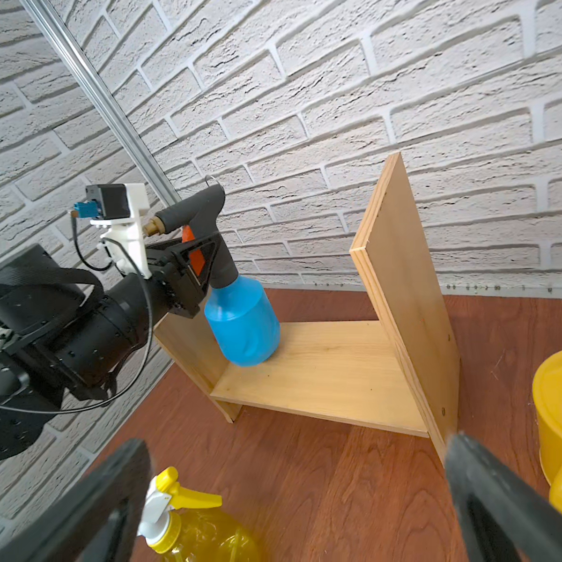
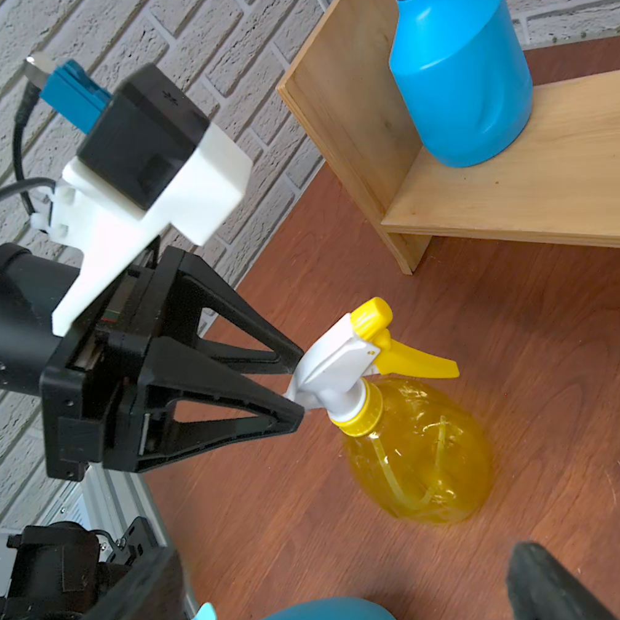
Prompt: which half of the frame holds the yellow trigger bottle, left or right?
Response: right

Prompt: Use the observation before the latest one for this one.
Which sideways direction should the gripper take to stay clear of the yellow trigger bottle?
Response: right

